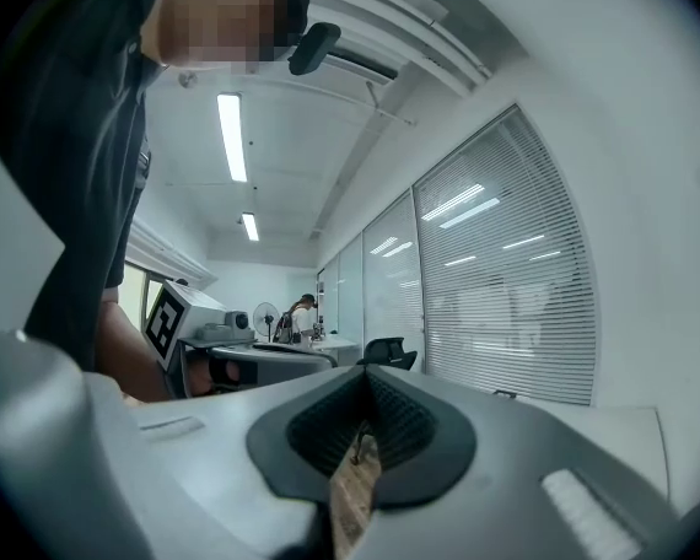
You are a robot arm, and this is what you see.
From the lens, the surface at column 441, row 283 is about 4.2 feet away.
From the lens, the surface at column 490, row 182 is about 2.9 feet away.
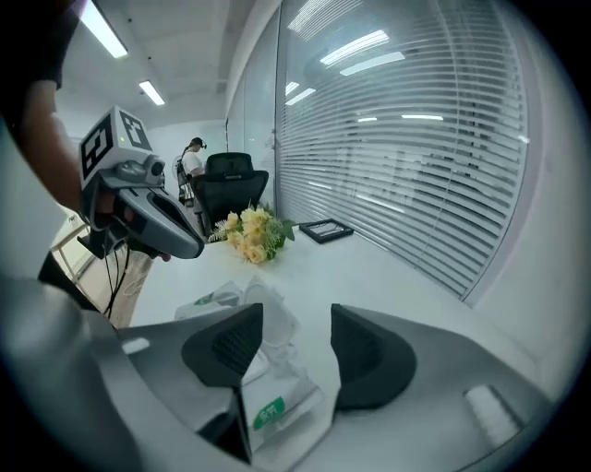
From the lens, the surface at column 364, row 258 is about 1.1 feet away.
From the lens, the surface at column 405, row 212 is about 1.1 feet away.
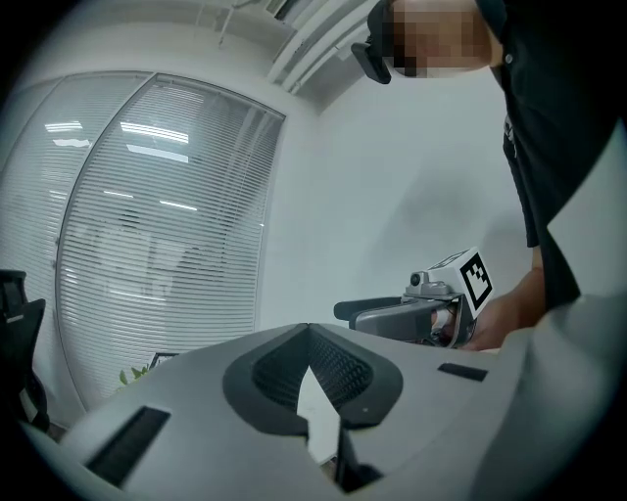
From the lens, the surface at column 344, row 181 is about 2.6 feet away.
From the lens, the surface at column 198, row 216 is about 2.0 feet away.
